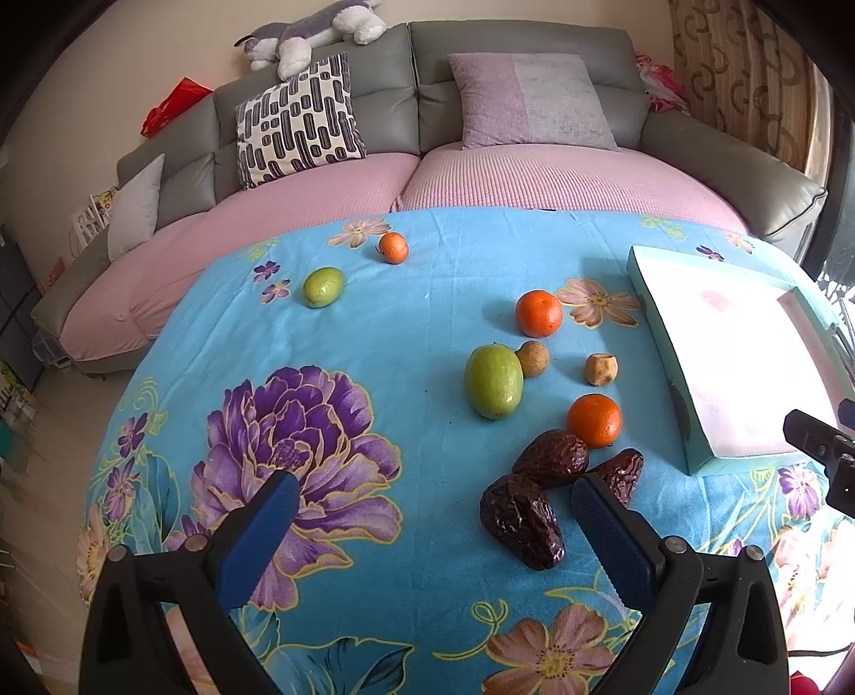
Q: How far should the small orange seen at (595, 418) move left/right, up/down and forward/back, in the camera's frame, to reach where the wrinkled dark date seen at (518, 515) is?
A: left by 5.6 centimetres, down by 4.2 centimetres, back by 3.4 centimetres
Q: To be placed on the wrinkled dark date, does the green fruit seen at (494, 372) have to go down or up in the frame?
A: down
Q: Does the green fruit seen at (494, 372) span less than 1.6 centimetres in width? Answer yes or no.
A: no
